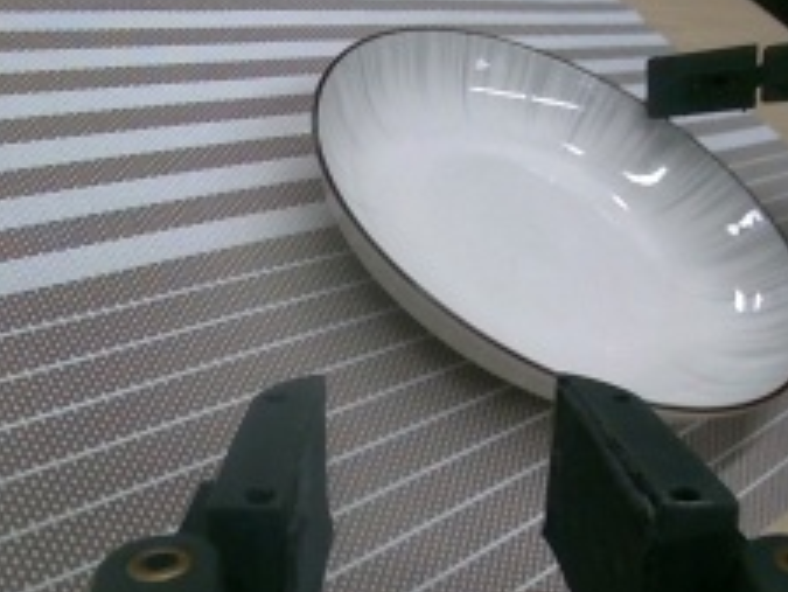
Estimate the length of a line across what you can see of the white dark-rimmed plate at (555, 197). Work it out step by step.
True size: about 17.2 cm
Edges: (328, 74), (784, 388)
Size in pixels = sqrt((784 - 328)^2 + (388 - 74)^2) = 554 px
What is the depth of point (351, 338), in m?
0.221
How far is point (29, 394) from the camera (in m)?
0.176
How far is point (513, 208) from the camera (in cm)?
28.0
